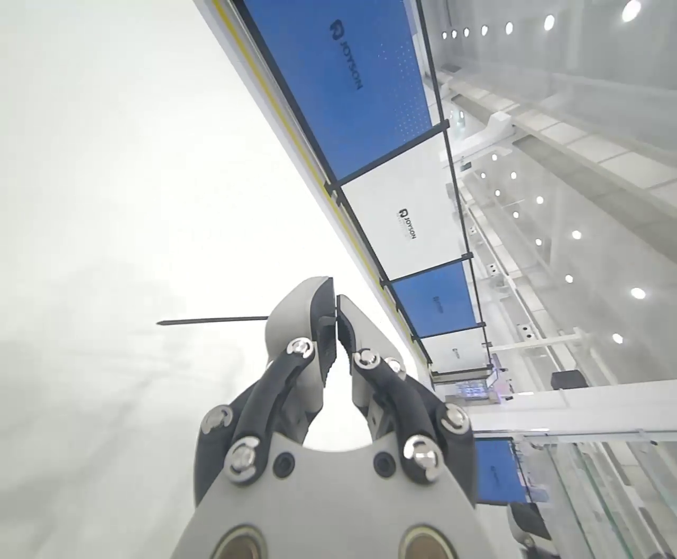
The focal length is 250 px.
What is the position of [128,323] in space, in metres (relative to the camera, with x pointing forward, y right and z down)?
(0.130, -0.113, 0.016)

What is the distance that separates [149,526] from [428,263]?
2721 mm

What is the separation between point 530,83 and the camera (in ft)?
12.521

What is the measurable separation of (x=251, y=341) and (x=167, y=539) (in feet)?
0.411

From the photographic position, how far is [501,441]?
3.235m

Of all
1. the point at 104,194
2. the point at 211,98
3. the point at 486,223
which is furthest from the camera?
the point at 486,223

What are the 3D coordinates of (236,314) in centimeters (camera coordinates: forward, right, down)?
(19.9, -8.0, 1.6)

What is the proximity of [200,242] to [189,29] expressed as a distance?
9.38 inches

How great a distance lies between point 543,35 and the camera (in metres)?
3.234

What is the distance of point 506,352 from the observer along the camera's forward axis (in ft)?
15.018

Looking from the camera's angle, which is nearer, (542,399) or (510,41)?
(542,399)

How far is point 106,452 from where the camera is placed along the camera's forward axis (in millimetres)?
108

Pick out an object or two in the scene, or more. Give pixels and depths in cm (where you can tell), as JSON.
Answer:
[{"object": "white table", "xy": [106, 185], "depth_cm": 13.6}, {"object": "thin dark zip tie", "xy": [211, 320]}]

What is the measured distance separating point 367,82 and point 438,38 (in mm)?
7025

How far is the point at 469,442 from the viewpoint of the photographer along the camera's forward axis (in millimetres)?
65

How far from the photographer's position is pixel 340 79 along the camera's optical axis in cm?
171.5

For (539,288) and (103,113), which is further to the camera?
(539,288)

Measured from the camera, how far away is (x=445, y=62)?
623.0 centimetres
